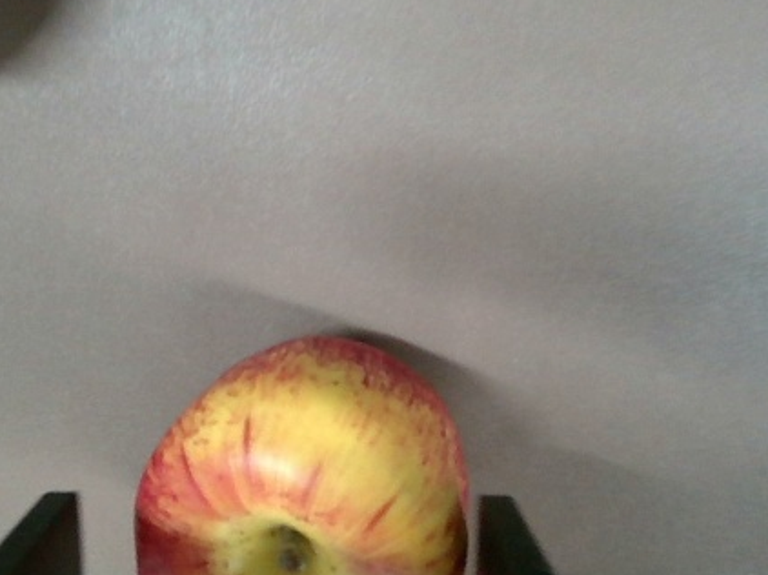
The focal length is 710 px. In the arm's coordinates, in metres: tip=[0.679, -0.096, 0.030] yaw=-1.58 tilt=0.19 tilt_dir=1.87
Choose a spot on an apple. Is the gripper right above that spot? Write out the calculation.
Apple: pixel (303, 497)
Where the gripper would land: (278, 536)
Offset right in the picture ≈ 0.012 m
Offset up in the picture ≈ 0.022 m
Picture right, in the arm's axes = (cos(yaw), sin(yaw)) = (cos(-1.58), sin(-1.58)) = (-0.009, -1.000)
Picture up, in the arm's axes = (-sin(yaw), cos(yaw)) = (1.000, -0.009)
Move = offset right * picture right + offset up * picture up = 0.012 * (-0.009, -1.000) + 0.022 * (1.000, -0.009) = (0.022, -0.012) m
Goal = tip + move = (0.679, -0.096) + (0.022, -0.012) = (0.701, -0.108) m
Distance to move = sqrt(0.022^2 + (-0.012)^2) = 0.025 m
Lined up (within 0.02 m)? 0.025 >= 0.02, so no
